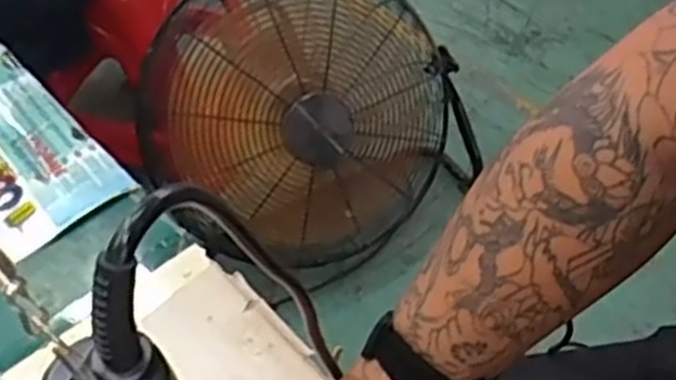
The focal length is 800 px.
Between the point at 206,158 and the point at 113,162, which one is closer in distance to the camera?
the point at 113,162

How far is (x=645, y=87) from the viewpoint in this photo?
0.323 metres

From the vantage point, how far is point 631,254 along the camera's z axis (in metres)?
0.362

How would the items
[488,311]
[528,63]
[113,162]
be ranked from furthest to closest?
[528,63] > [113,162] > [488,311]

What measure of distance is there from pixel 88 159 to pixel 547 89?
1395 mm

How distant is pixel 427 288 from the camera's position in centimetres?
39.6

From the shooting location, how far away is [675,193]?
0.341 meters

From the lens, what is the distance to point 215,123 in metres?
1.277

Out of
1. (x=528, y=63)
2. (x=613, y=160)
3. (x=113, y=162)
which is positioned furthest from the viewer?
(x=528, y=63)

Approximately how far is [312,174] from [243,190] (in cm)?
11.4

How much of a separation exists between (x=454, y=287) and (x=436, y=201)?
1186 millimetres

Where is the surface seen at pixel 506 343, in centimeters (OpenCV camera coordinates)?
(8.4, 7.6, 38.3)

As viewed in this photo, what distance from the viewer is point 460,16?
82.59 inches

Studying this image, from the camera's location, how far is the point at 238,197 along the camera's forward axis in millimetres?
1347

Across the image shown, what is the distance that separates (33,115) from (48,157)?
56 millimetres

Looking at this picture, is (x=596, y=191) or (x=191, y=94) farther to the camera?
(x=191, y=94)

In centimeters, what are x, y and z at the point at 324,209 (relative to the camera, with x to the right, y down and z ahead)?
(-1.8, 3.4, 138.0)

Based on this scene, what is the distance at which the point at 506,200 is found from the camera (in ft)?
1.200

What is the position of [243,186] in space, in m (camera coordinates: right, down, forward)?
(-0.147, -0.003, 1.339)

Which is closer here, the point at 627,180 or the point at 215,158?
the point at 627,180

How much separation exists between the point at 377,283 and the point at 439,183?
0.238 m

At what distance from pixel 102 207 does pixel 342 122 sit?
0.756m

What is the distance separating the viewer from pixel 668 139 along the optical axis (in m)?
0.319
